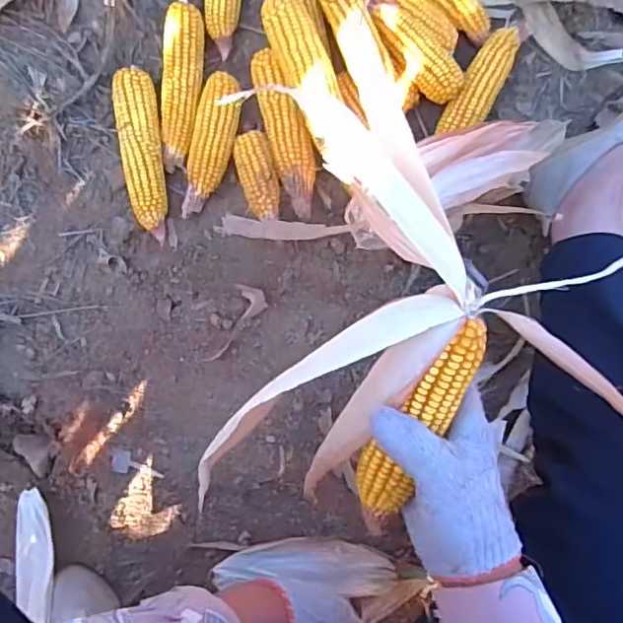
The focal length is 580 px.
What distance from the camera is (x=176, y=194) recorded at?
0.69 meters

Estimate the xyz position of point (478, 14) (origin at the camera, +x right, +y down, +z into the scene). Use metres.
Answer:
(0.195, -0.348, 0.682)

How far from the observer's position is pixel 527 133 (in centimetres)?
59.3

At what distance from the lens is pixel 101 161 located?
0.70 meters

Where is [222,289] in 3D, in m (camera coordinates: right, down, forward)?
(-0.106, -0.026, 0.695)

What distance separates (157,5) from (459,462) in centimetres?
63.1

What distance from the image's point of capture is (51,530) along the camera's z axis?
2.209 ft

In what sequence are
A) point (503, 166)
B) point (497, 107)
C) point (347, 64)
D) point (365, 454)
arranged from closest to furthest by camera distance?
point (365, 454) < point (503, 166) < point (347, 64) < point (497, 107)

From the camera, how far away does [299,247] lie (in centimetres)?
69.5

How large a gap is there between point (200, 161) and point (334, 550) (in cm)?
47.5

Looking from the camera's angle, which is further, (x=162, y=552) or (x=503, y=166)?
(x=162, y=552)

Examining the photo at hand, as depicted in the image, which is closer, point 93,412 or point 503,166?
point 503,166

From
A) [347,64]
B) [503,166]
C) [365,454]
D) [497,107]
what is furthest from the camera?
[497,107]

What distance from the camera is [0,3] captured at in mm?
663

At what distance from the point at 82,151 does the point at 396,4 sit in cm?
40.4

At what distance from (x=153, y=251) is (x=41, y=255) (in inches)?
5.26

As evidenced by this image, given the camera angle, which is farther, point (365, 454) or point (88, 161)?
point (88, 161)

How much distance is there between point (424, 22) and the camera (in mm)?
664

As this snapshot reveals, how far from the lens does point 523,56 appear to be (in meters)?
0.71

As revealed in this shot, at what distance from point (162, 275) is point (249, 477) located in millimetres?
260

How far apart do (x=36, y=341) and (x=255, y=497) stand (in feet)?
1.04

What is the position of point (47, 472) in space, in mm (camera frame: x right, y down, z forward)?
(-308, 188, 682)

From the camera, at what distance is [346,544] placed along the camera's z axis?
0.68 metres
